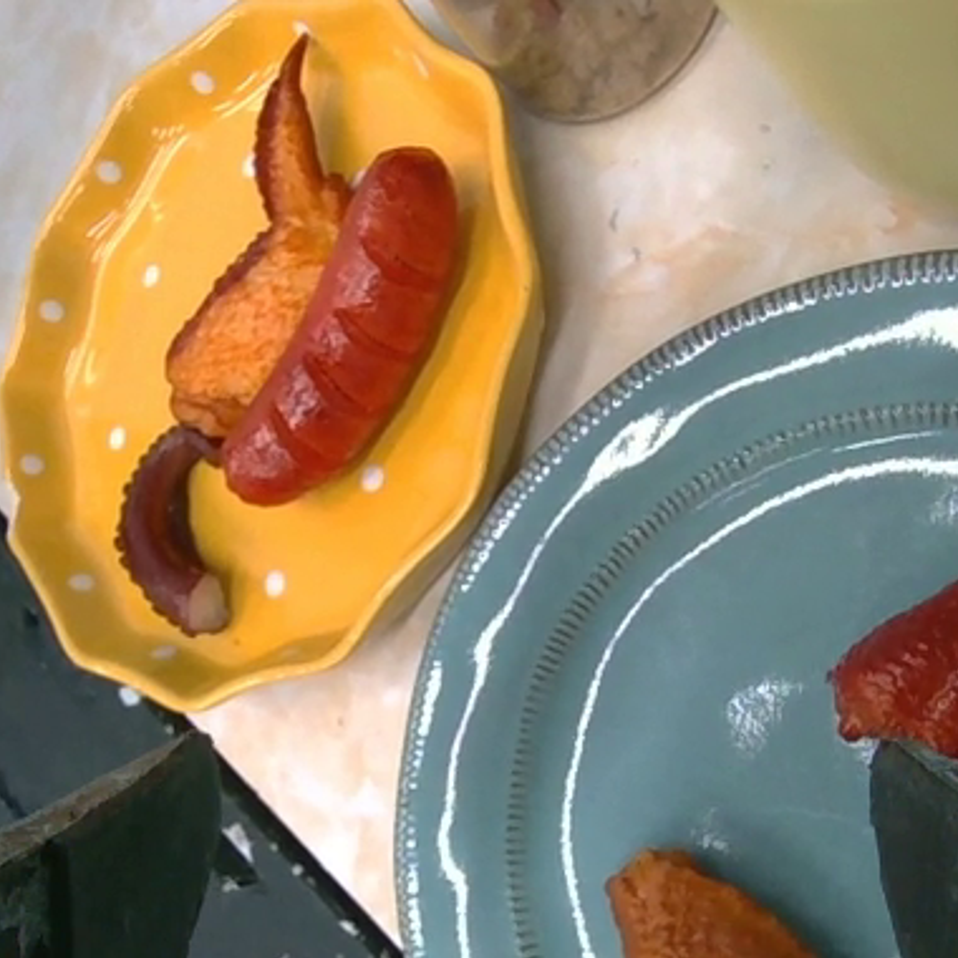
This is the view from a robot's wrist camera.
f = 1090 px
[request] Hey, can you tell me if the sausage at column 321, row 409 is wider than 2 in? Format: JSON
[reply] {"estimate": false}
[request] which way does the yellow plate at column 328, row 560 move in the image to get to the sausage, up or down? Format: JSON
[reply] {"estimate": "up"}
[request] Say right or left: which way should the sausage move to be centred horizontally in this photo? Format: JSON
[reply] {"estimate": "right"}
